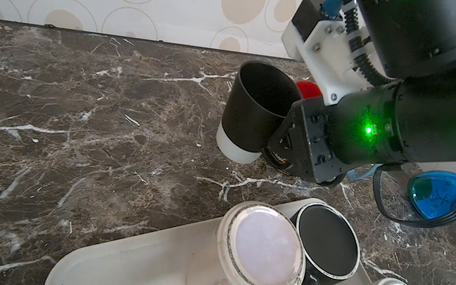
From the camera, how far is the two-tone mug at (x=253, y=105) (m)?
0.29

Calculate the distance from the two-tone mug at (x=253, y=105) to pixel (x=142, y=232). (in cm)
19

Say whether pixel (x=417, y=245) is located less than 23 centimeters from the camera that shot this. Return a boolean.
false

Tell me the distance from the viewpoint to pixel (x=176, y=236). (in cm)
32

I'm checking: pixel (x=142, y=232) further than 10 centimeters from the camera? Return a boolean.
true

